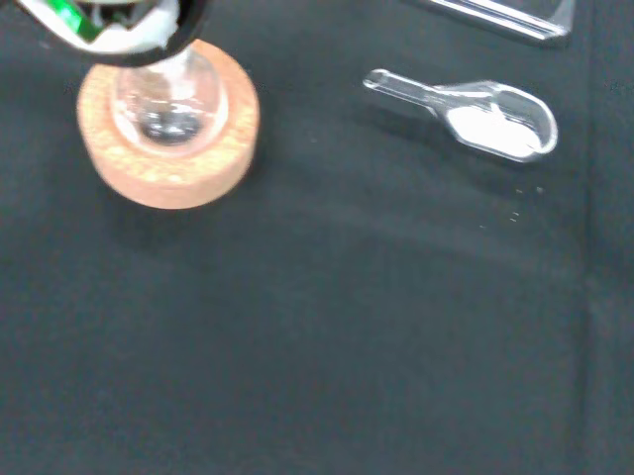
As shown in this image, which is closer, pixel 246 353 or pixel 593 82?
pixel 246 353

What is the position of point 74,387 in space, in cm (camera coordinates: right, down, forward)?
(-10.3, 6.3, 25.7)

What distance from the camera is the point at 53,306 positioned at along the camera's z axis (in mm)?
266

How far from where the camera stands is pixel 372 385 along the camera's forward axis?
0.924 ft

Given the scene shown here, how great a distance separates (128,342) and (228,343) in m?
0.043

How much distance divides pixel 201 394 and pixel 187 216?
84 mm

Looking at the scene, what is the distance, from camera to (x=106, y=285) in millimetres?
273

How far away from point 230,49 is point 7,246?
150mm

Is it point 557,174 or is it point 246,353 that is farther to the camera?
point 557,174

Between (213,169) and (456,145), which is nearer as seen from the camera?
(213,169)

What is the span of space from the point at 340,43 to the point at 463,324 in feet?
0.557

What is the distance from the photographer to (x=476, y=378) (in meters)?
0.293

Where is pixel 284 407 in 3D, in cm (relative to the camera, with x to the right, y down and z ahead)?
(-1.6, 7.6, 27.1)

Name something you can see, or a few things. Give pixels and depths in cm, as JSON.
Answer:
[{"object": "round-bottom flask", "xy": [169, 98], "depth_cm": 25.6}]

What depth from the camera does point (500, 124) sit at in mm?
332

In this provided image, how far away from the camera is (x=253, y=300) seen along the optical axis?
284 mm

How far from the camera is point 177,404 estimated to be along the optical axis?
0.861 feet

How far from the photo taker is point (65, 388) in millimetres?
256
